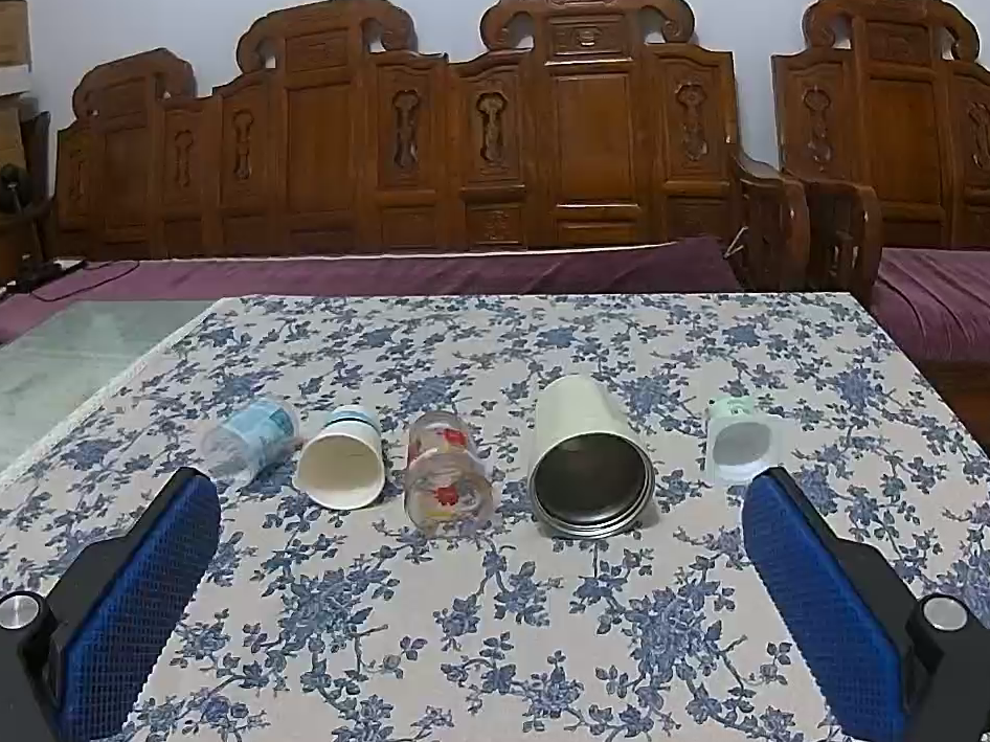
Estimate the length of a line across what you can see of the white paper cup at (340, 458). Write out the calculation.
True size ≈ 6.8 cm
Opposite edges: (299, 458), (383, 458)
Size in the image = 383 - 299 = 84 px
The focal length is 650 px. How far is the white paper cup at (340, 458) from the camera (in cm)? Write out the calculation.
Depth = focal length × true size / size in the image = 650 × 6.8 / 84 = 52.6 cm
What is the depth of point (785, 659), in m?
0.316
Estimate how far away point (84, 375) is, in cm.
77.9
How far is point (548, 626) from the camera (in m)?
0.374
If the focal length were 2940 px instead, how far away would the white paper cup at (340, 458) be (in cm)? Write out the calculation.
Depth = focal length × true size / size in the image = 2940 × 6.8 / 84 = 238.0 cm
